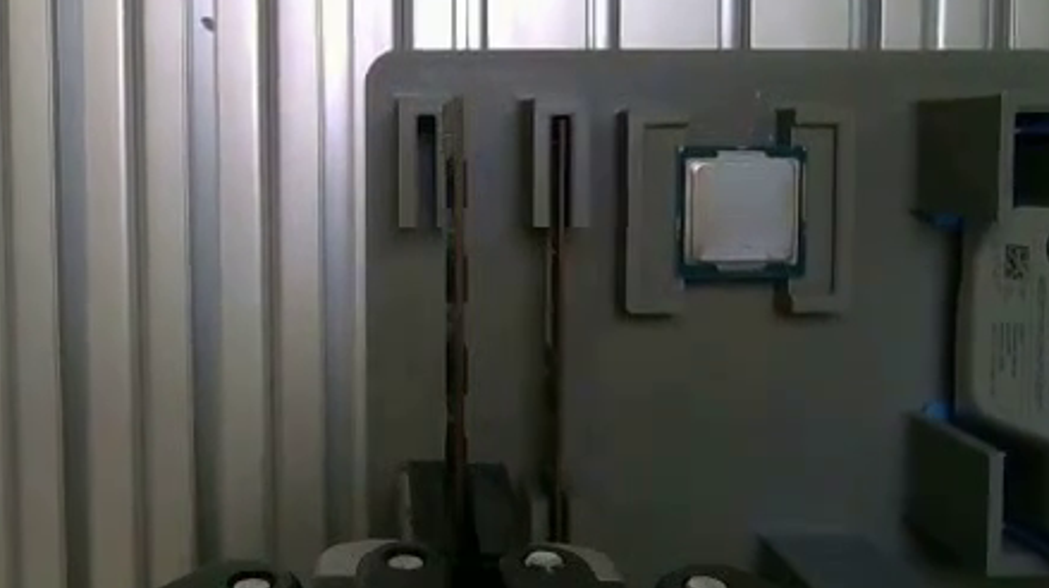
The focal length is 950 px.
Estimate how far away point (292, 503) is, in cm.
28.5
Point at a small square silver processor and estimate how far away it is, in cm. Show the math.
Pixel: (737, 190)
Opposite edges: (741, 149), (741, 273)
Size in the image = 273 - 149 = 124 px
True size ≈ 3.5 cm
Depth = focal length × true size / size in the image = 950 × 3.5 / 124 = 26.8 cm
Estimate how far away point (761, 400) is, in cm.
27.7
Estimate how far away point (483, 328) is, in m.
0.274
